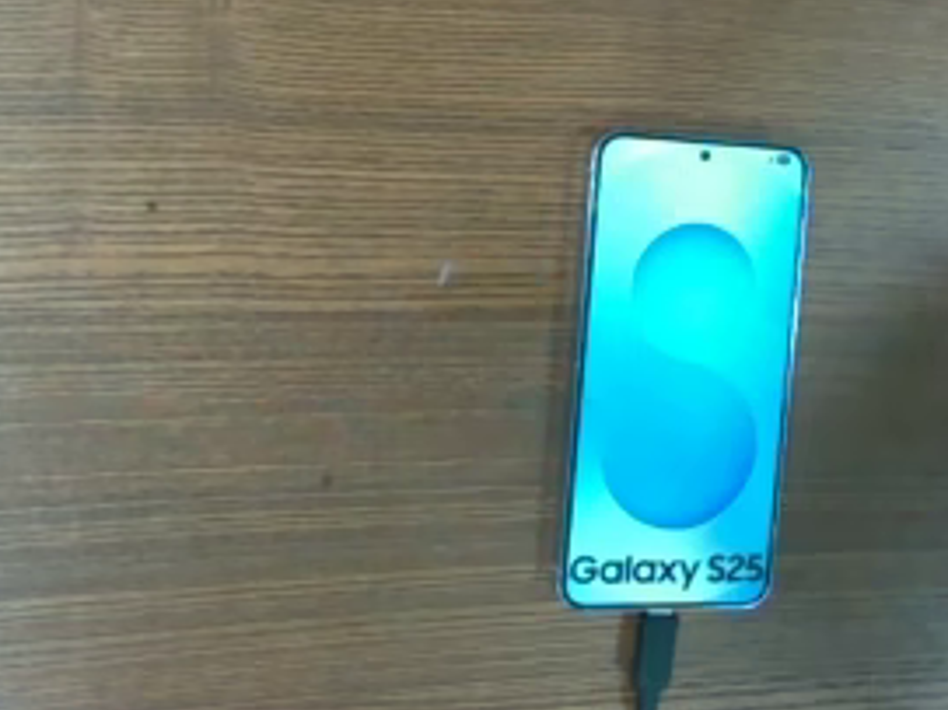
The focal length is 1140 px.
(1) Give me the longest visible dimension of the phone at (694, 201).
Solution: around 14.4 cm
